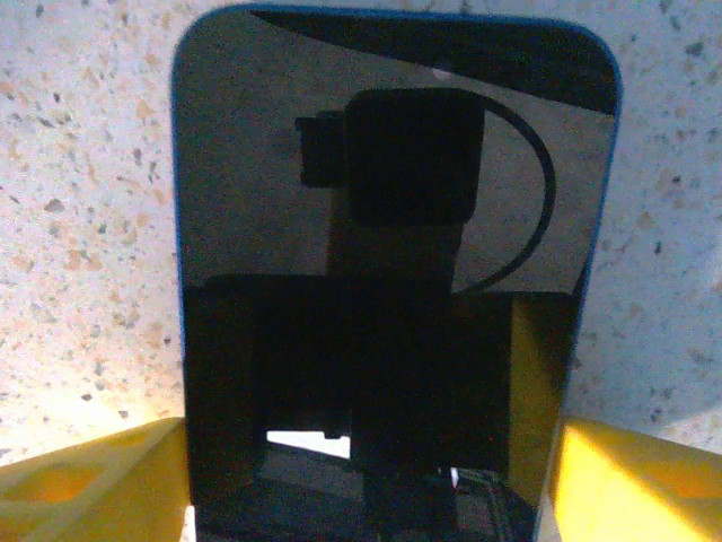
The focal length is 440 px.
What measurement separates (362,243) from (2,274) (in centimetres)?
7.3

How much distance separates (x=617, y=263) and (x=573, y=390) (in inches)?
1.08

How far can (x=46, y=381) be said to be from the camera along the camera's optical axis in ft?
0.305

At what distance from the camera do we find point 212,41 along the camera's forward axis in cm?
7.5

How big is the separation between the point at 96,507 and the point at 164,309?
37 mm

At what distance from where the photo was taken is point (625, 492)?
0.221ft

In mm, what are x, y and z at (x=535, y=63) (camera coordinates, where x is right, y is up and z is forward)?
(29, 35, 73)

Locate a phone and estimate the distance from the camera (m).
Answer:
(394,171), 0.078 m

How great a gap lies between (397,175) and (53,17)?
0.066 meters

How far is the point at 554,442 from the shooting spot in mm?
89

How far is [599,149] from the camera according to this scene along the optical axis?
0.250ft

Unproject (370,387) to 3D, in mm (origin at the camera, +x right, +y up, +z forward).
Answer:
(2, -22, 88)

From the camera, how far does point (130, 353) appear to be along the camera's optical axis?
91 mm

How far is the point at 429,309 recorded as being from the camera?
81mm

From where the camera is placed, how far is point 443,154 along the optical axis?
77 millimetres
